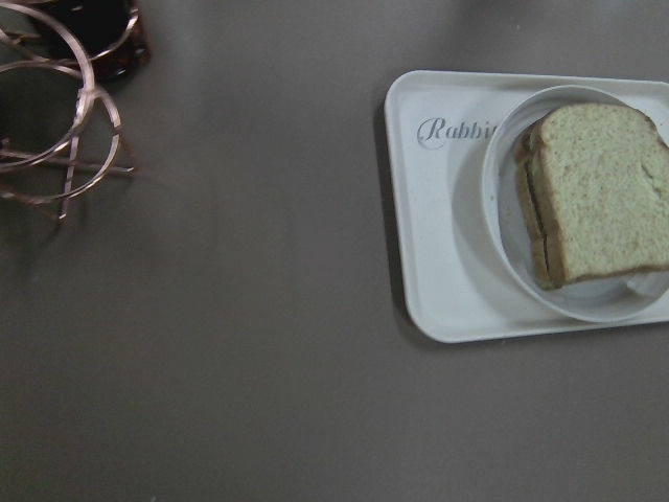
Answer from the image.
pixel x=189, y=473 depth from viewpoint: 0.33 m
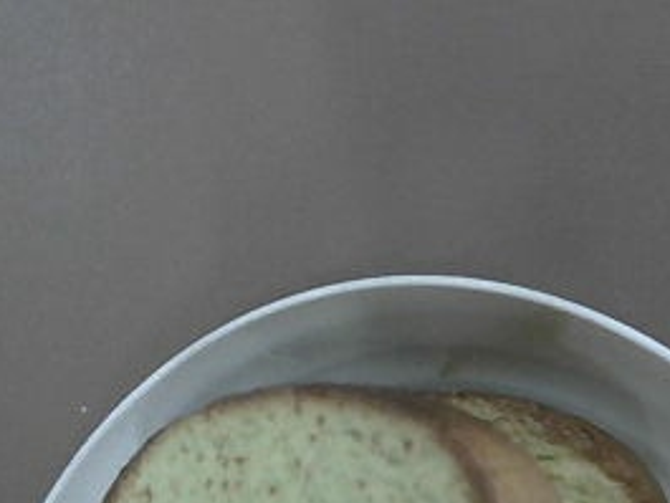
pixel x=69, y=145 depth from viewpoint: 0.32 m
